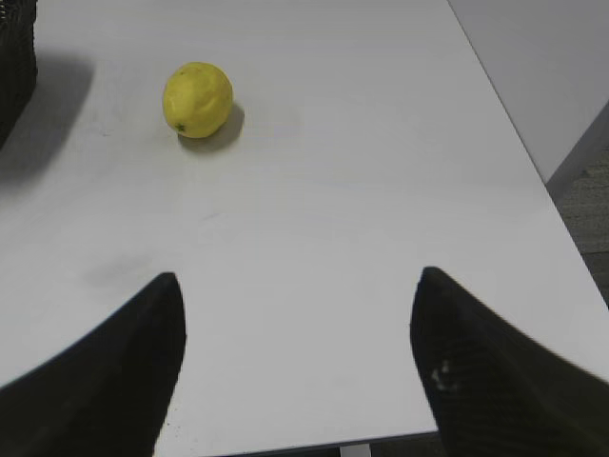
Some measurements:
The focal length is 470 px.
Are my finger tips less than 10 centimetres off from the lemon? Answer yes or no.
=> no
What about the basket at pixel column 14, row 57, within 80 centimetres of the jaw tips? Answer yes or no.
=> yes
